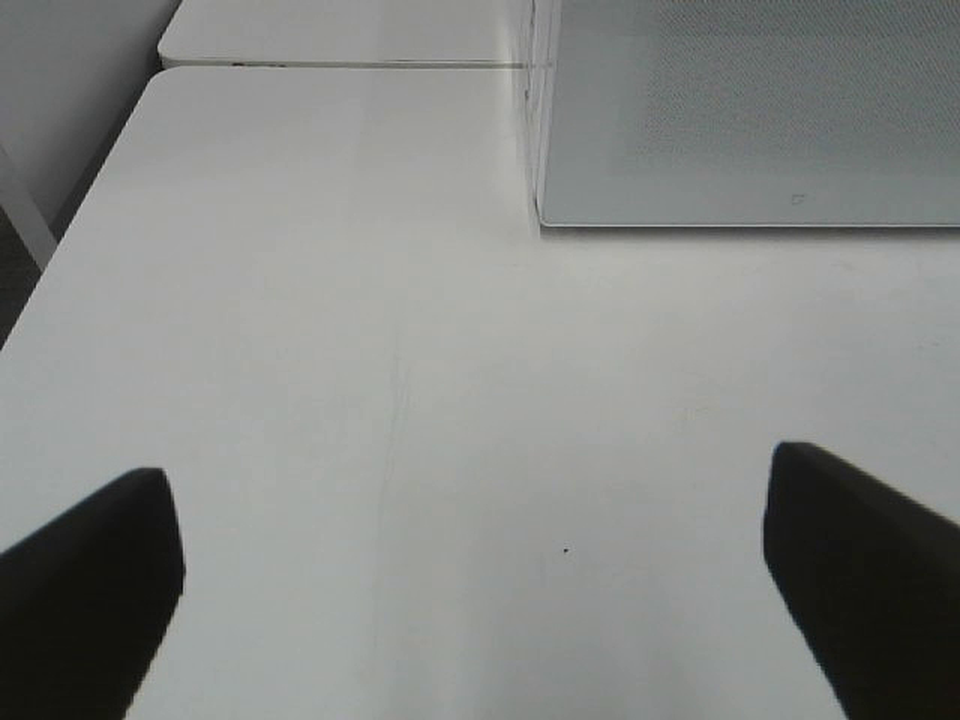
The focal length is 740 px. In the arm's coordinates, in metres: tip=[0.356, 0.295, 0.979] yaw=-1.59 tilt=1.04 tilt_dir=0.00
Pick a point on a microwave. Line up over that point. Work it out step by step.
Microwave: pixel (714, 113)
Spot straight below the gripper: below the image
Gap right in the image: about 0.144 m
Gap up in the image: about 0.338 m
Image right, in the arm's axes = (cos(yaw), sin(yaw)) = (cos(-1.59), sin(-1.59)) = (-0.019, -1.000)
Image up, in the arm's axes = (-sin(yaw), cos(yaw)) = (1.000, -0.019)
Move = gap right * image right + gap up * image up = 0.144 * (-0.019, -1.000) + 0.338 * (1.000, -0.019) = (0.335, -0.150) m
New position = tip + move = (0.356, 0.295) + (0.335, -0.150) = (0.691, 0.145) m
Distance to move = sqrt(0.335^2 + (-0.150)^2) = 0.367 m
Lined up already (within 0.02 m)? 0.367 >= 0.02, so no
